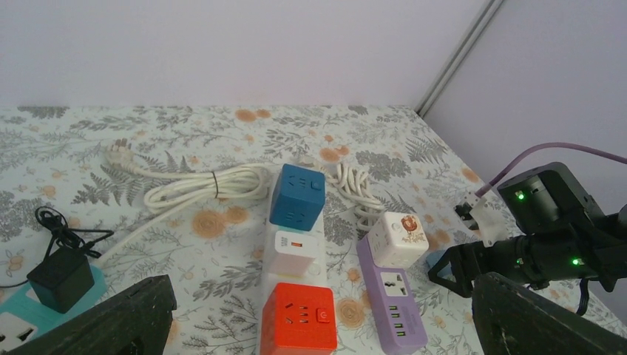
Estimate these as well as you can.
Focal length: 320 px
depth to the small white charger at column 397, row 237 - 0.407 m
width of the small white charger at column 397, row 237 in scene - 0.075 m
